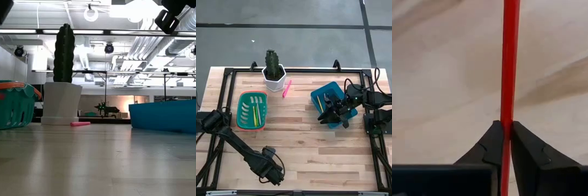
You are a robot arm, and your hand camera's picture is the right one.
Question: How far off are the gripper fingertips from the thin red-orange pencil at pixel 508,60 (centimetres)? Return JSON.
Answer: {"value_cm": 4.5}

